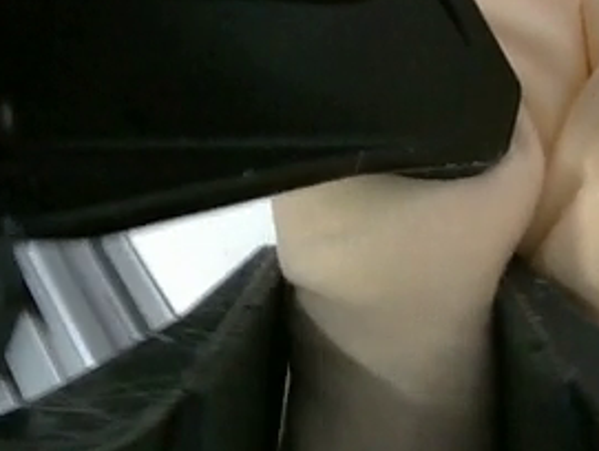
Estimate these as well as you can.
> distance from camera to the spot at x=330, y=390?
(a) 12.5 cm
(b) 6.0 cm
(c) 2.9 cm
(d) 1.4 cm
(a)
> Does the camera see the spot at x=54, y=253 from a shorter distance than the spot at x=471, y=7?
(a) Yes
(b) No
(b)
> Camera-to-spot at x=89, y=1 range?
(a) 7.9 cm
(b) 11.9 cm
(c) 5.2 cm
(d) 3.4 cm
(a)
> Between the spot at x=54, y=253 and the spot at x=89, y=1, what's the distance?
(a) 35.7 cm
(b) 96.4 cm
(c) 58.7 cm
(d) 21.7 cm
(d)
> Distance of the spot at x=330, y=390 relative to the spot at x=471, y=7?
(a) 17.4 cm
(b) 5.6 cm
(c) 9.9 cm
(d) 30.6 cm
(b)
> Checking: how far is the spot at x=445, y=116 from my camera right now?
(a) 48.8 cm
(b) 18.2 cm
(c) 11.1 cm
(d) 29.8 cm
(c)
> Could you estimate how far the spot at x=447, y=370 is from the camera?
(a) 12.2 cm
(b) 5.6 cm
(a)
